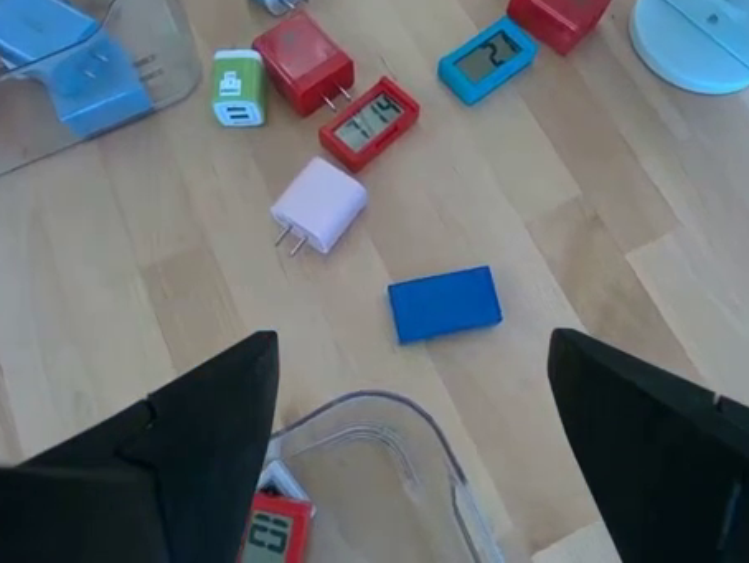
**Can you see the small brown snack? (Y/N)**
N.

**Where in the image do you see a teal clock-faced block, and how far from the camera (in mm)?**
(485,63), 372 millimeters

**Give the pixel coordinates of a red charger.**
(302,56)

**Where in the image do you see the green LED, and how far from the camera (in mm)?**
I don't see any green LED in this image.

**Fingertips: closer than 200 millimeters to the green-and-white charger @ (238,89)? (Y/N)**
N.

**Point to a blue block, then give the depth in mm.**
(444,304), 316 millimeters

